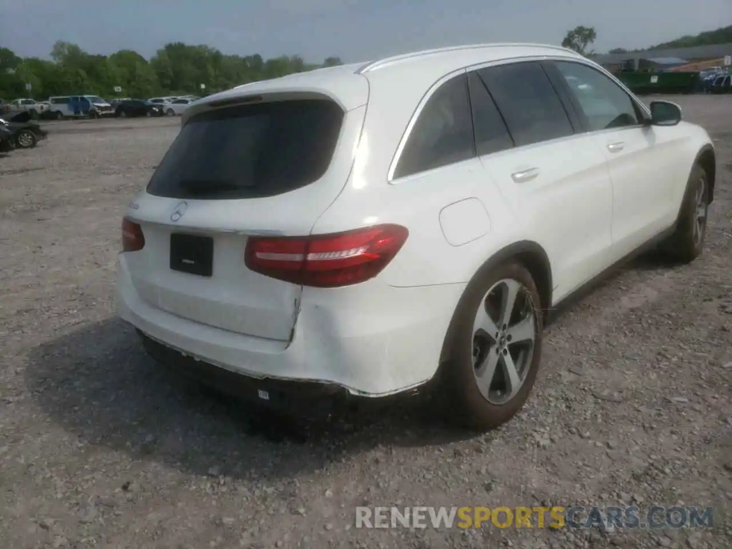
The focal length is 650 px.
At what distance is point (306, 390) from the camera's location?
2.52 metres

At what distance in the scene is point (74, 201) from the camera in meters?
10.5

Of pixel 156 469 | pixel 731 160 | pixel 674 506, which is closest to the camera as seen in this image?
pixel 674 506

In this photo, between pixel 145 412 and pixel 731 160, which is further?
pixel 731 160

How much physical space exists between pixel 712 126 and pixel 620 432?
17.7 m

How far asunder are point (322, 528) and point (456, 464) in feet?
2.23

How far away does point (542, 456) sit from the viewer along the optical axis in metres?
2.89

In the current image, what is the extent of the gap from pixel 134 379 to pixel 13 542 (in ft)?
4.64

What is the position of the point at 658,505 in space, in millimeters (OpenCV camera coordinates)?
(1137, 899, 2527)

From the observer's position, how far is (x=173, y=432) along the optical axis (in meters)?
3.29

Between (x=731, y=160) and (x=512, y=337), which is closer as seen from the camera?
(x=512, y=337)

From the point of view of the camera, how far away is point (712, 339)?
3.94m

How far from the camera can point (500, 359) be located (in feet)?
10.1

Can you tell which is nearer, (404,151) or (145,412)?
(404,151)

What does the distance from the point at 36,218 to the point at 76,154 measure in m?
11.3

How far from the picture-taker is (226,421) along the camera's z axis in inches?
133

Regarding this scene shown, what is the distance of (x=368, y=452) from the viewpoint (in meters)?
3.02

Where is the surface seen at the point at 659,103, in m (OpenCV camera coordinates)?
(2.06, -1.20, 4.56)

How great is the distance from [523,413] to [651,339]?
1261 mm

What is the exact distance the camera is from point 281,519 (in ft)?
8.55

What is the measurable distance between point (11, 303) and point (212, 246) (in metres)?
3.53

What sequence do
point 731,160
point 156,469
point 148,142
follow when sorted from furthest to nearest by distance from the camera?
1. point 148,142
2. point 731,160
3. point 156,469

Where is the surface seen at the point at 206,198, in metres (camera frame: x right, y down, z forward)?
(-0.69, -0.33, 2.82)
